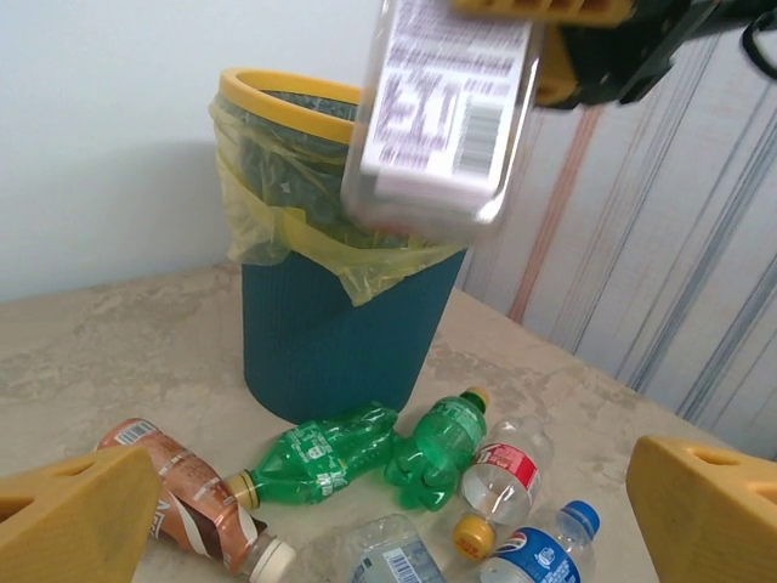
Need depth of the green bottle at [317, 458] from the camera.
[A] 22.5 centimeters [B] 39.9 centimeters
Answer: [B]
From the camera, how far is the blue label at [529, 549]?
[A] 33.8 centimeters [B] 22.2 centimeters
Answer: [A]
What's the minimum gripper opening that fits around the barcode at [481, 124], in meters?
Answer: 0.013 meters
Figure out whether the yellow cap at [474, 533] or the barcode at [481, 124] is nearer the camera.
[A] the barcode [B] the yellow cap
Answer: [A]
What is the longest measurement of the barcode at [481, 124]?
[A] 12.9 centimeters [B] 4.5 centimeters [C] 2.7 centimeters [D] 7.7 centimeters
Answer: [C]
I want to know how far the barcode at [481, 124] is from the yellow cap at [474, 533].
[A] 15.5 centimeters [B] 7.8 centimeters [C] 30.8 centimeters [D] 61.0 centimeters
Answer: [C]
